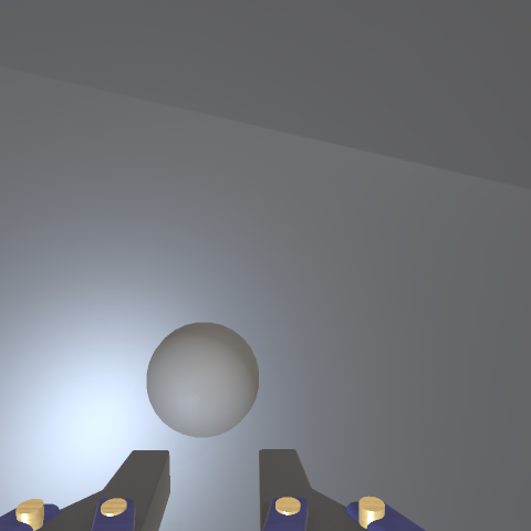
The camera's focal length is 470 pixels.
> I need the approach-axis distance from the fingertips to the ball located at x=202, y=379. I need it in cm. Write numbers in words.
four centimetres
> The ball located at x=202, y=379 — how much sideways and how much up or down to line up, in cm? Write numbers in words.
one centimetre left, then one centimetre up
> pixel x=451, y=25 or pixel x=144, y=437 closer to fingers
pixel x=144, y=437
> How far must you still advance to be level with pixel x=251, y=516, in cm? Write numbers in words.
eight centimetres
> how far left right up down to get on pixel x=251, y=516
I need it in cm. Write numbers in words.
one centimetre right, then six centimetres down
